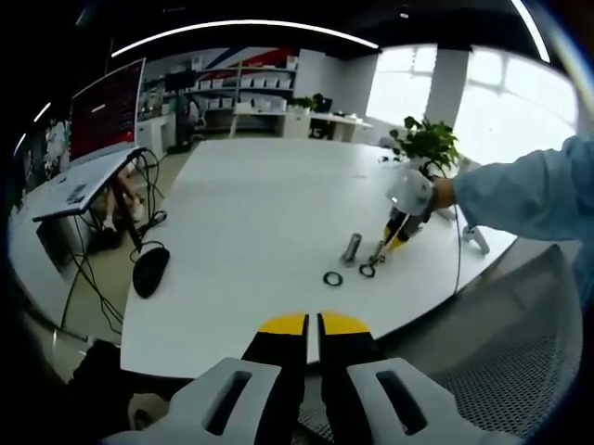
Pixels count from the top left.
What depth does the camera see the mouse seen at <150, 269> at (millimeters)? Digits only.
263
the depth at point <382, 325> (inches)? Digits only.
11.0
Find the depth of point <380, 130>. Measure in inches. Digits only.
140.6
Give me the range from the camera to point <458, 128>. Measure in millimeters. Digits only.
1900
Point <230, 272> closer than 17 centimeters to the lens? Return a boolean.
False
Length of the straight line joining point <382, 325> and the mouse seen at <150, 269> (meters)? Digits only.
0.417
